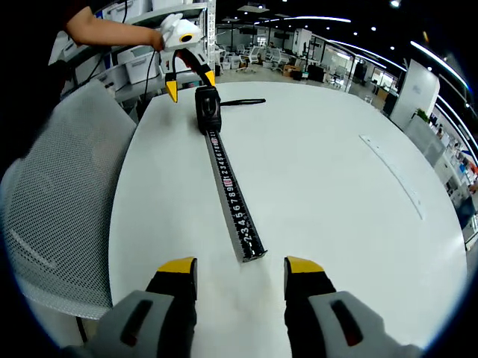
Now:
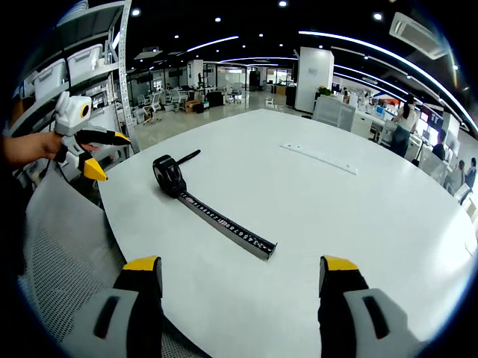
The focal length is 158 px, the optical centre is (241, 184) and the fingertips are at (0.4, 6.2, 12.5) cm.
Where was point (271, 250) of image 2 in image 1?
[255, 255]
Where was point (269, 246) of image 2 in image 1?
[257, 247]
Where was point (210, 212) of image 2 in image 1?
[225, 163]
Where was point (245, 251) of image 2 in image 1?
[227, 234]
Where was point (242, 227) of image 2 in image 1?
[244, 199]
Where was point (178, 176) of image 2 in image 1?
[213, 111]
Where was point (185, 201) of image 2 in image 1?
[209, 140]
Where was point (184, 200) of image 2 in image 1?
[208, 139]
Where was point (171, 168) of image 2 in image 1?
[207, 100]
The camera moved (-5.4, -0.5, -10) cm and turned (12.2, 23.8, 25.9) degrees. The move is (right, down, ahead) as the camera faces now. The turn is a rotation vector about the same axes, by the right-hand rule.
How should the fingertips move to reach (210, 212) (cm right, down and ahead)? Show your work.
Match in image 1: (225, 163)
Lens distortion: small
Corrected for the turn = (225, 163) rotated by (-12.2, -23.8, -25.9) degrees = (152, 222)
Disparity in x = 152 - 210 = -58 px
Pixels from centre = 152 - 241 = -89 px
Depth = (focal length * move right - pixels from centre * move ahead) / disparity = (158 * (-5.4) - (-89) * (-10)) / (-58) = (-853.2 - 890) / (-58) = -1743.2 / (-58) = 30.1 cm
Right of the camera = (x - centre x) * depth / focal length = (210 - 241) * 30.1 / 158 = -5.9 cm
Down from the camera = (y - centre y) * depth / focal length = (212 - 184) * 30.1 / 158 = 5.3 cm
Offset = (right, down, depth) - fingertips = (-5.9, 5.3, 30.1) - (0.4, 6.2, 12.5) = (-6.3, -0.9, 17.6) cm
Between the fingers? no
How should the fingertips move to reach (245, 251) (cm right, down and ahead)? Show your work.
Match in image 1: (227, 234)
Lens distortion: small
Corrected for the turn = (227, 234) rotated by (-12.2, -23.8, -25.9) degrees = (190, 299)
Disparity in x = 190 - 245 = -55 px
Pixels from centre = 190 - 241 = -51 px
Depth = (focal length * move right - pixels from centre * move ahead) / disparity = (158 * (-5.4) - (-51) * (-10)) / (-55) = (-853.2 - 510) / (-55) = -1363.2 / (-55) = 24.8 cm
Right of the camera: about 0.6 cm
Down from the camera: about 11.2 cm
Offset = (right, down, depth) - fingertips = (0.6, 11.2, 24.8) - (0.4, 6.2, 12.5) = (0.2, 5.0, 12.3) cm
Between the fingers? no
